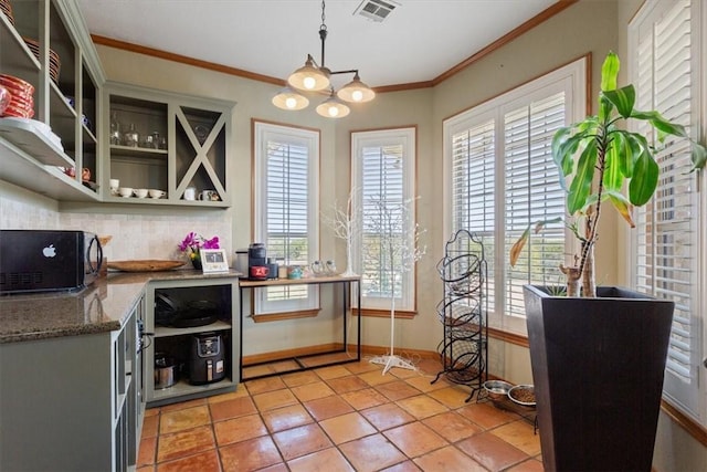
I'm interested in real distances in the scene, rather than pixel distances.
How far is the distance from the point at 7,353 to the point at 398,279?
9.51ft

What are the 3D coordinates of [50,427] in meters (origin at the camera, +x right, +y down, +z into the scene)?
(-0.92, 0.58, 1.06)

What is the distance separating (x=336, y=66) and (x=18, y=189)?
2.48 m

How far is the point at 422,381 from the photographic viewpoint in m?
2.91

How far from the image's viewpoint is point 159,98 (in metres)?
2.72

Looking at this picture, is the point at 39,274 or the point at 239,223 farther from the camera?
the point at 239,223

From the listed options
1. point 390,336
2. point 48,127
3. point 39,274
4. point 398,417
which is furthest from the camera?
point 390,336

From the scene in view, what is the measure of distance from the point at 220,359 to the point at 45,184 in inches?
62.9

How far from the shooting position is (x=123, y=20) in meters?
2.51

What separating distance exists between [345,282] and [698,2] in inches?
113

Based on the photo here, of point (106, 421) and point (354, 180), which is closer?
point (106, 421)

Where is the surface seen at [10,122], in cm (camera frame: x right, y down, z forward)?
(-112, -37, 114)

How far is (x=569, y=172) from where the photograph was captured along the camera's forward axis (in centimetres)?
154

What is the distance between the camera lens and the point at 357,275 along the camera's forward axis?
11.1 feet

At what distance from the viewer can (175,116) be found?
2781 mm

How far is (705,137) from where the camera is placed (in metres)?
1.36

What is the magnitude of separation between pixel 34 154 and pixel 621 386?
256 centimetres

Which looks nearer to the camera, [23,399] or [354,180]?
[23,399]

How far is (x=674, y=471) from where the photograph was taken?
152 cm

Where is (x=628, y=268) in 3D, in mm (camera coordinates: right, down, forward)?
(1488, 174, 1902)

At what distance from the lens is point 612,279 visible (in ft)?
6.84

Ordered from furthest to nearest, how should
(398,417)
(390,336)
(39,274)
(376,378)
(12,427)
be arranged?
(390,336) > (376,378) > (398,417) > (39,274) > (12,427)

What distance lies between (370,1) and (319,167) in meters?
1.63
